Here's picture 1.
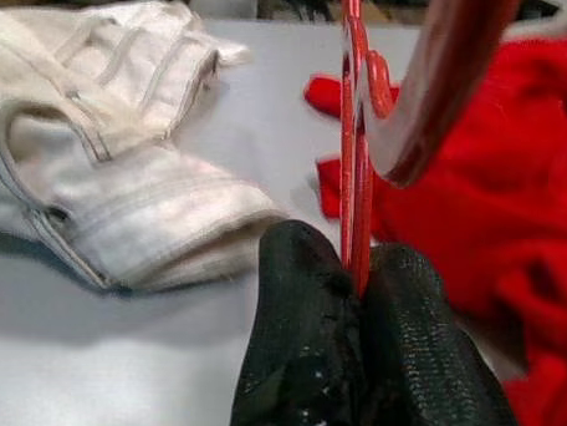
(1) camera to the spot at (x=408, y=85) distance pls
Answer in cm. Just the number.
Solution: 5.8
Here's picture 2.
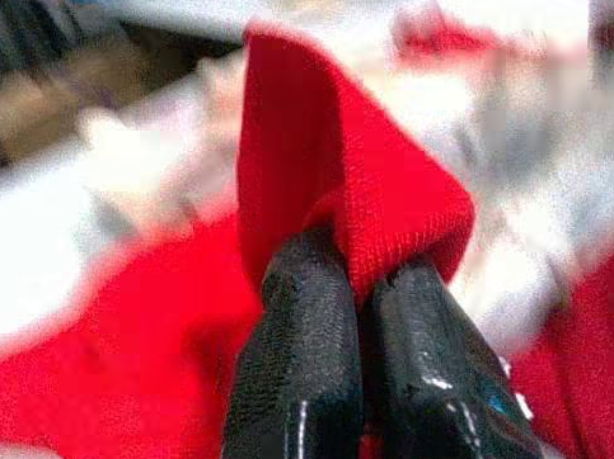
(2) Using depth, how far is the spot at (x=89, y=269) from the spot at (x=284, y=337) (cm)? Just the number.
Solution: 36.7
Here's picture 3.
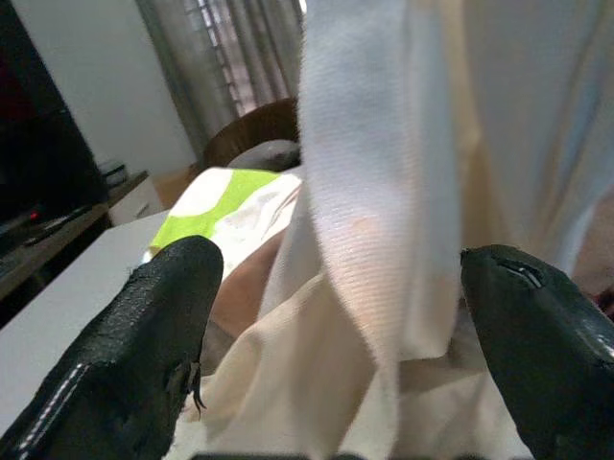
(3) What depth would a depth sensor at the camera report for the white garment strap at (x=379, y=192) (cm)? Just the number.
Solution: 8.2
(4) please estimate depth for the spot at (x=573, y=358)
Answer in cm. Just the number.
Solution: 6.2
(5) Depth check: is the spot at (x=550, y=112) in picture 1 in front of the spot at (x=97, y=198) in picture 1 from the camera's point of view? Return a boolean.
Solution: False
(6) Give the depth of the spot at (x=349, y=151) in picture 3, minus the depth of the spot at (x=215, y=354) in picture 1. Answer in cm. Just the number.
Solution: -13.9
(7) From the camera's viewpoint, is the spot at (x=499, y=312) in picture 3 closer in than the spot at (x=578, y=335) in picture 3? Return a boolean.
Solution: False
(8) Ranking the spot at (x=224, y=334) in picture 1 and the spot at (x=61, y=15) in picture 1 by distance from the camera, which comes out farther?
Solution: spot at (x=61, y=15) in picture 1
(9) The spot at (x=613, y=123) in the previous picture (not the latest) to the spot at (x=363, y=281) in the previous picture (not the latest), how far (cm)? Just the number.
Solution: 24.7
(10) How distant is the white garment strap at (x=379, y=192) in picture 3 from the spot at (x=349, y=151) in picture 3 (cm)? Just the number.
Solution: 1.1
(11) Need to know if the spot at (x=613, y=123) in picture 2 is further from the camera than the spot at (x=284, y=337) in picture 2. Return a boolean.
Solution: True
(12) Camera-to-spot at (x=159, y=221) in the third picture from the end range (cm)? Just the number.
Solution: 22.2
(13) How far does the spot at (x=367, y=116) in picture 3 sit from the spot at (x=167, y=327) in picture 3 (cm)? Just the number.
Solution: 5.9
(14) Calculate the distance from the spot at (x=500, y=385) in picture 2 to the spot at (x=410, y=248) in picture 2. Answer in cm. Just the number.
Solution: 2.1
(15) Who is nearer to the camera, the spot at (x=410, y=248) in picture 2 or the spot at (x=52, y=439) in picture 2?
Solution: spot at (x=410, y=248) in picture 2
